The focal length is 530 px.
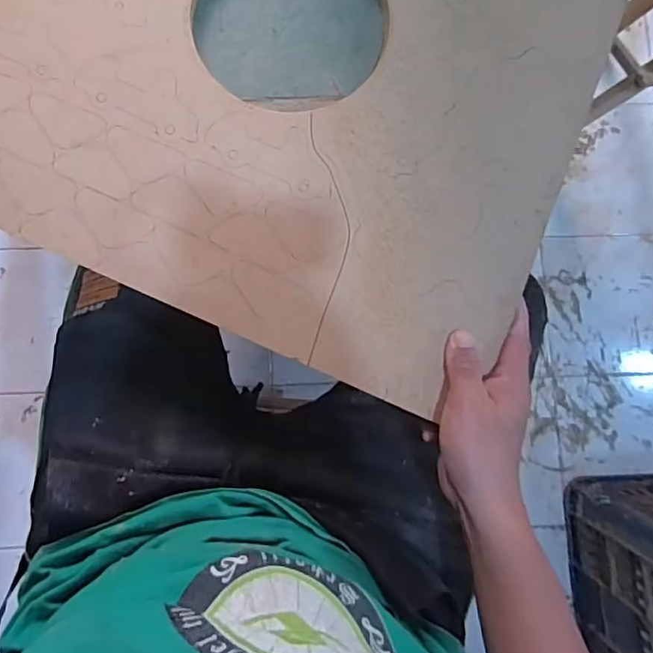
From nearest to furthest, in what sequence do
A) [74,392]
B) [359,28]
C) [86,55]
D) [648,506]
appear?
[86,55], [359,28], [74,392], [648,506]

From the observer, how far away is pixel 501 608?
17.00 inches

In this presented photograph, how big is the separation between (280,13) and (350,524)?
1.549 ft

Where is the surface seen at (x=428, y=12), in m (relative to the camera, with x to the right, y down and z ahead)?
(0.090, -0.285, 0.456)

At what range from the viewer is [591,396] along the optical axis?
49.68 inches

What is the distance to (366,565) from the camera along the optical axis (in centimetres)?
51.2

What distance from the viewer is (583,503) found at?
1214mm

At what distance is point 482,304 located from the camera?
0.472 metres

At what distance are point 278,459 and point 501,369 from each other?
214mm

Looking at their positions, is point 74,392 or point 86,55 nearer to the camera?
point 86,55

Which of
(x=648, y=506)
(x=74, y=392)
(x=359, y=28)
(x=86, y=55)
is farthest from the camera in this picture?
(x=648, y=506)

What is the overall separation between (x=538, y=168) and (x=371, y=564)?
37.2cm

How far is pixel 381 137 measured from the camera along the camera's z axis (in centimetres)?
45.1

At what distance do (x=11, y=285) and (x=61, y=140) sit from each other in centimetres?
78.9

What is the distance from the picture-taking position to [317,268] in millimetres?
446

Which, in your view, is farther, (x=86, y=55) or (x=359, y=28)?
(x=359, y=28)

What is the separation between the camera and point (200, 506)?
488mm

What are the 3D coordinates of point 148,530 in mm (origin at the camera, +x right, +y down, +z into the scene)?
(-160, 170, 483)

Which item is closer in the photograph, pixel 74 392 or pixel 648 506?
pixel 74 392

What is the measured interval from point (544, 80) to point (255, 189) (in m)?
0.275

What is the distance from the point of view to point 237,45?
0.445 meters

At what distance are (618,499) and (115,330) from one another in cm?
103.3

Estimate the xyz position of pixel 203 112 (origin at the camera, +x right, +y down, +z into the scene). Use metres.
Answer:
(-0.108, -0.185, 0.424)
